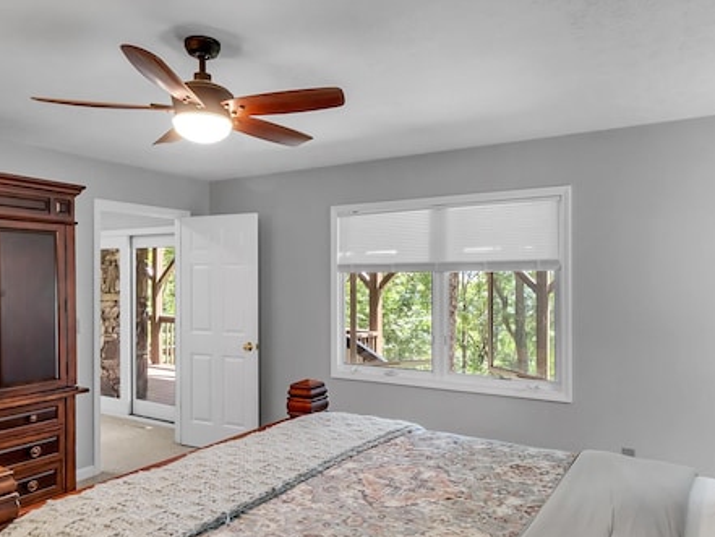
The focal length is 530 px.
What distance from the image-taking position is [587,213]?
349cm

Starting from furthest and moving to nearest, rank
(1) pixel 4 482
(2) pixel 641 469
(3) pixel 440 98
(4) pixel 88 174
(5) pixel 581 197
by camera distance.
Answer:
(4) pixel 88 174, (5) pixel 581 197, (3) pixel 440 98, (2) pixel 641 469, (1) pixel 4 482

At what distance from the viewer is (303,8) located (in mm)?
2010

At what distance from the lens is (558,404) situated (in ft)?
11.5

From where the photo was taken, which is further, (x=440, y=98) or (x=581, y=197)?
(x=581, y=197)

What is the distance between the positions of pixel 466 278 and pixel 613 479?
229cm

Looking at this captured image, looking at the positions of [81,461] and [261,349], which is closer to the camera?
[81,461]

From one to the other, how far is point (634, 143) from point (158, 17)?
283 cm

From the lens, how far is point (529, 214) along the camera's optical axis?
147 inches

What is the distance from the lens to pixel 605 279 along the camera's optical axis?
11.2ft

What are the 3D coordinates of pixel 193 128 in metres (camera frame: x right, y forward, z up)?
(-0.66, 2.19, 0.56)

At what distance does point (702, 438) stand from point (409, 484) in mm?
2261

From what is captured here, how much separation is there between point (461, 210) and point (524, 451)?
6.93 ft

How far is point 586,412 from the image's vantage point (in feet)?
11.2

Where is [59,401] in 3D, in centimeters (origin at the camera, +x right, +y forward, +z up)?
(-185, 325, -83)

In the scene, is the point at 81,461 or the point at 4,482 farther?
the point at 81,461

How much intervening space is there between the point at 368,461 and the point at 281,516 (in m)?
0.61

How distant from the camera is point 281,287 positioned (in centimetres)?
473

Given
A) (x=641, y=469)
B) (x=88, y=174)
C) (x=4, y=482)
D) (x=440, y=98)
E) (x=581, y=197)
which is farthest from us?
(x=88, y=174)

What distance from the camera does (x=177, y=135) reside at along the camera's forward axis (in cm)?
246

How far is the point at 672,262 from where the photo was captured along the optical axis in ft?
10.6

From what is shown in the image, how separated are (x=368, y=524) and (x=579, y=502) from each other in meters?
0.69

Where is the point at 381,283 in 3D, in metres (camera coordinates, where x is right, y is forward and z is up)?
(0.21, 4.40, -0.13)
